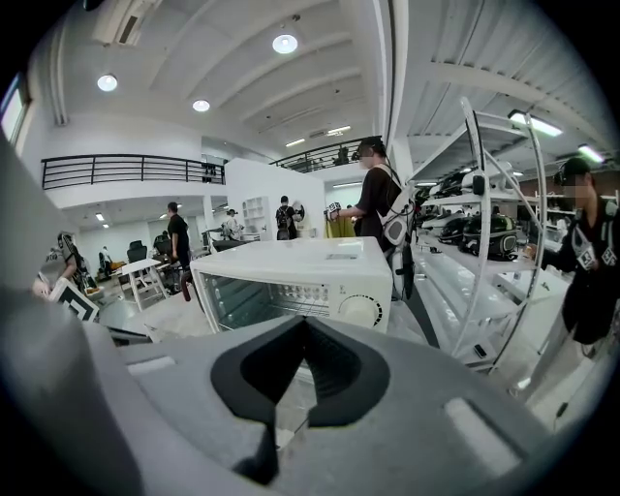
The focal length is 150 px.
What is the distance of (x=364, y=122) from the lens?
4.39m

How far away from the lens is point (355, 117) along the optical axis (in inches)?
173.11

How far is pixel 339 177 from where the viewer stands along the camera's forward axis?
4713 mm

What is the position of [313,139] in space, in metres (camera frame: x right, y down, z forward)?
(0.238, -4.323, 5.303)

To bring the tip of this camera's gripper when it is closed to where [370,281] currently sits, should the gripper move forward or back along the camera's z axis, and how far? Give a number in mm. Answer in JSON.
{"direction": "forward", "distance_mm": 47}

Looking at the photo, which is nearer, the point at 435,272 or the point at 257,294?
the point at 257,294

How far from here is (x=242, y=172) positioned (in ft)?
14.41

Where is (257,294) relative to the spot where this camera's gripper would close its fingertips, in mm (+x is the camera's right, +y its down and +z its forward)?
(-172, 122, 385)

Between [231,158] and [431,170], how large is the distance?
670.6 centimetres

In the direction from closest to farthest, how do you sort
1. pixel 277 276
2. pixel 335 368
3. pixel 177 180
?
pixel 335 368 → pixel 277 276 → pixel 177 180

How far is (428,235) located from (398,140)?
1.85 m

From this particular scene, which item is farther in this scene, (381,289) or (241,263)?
(241,263)

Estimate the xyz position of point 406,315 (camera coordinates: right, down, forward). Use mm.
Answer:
(327, 234, 404)

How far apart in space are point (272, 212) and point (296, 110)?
4267 millimetres

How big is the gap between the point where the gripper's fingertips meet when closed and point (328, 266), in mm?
92

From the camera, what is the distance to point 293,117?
474.4 cm

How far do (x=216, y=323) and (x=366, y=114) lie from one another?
22.492 feet

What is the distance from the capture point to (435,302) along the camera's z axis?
129.4 cm

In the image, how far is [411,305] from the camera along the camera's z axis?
1.43 meters

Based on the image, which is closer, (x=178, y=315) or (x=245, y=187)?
(x=178, y=315)

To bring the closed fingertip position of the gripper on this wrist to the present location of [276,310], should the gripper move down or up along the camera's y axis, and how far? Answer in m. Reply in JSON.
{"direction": "down", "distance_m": 0.178}

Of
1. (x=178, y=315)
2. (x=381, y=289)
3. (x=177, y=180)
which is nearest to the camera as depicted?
(x=381, y=289)

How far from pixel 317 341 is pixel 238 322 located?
0.42 meters

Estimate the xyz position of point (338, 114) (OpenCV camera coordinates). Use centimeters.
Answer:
(118.9, -499.8, 448.7)

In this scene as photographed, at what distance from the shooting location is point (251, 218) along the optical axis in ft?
14.87

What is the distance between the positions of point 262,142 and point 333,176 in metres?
4.03

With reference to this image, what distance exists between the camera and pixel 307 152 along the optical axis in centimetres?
504.3
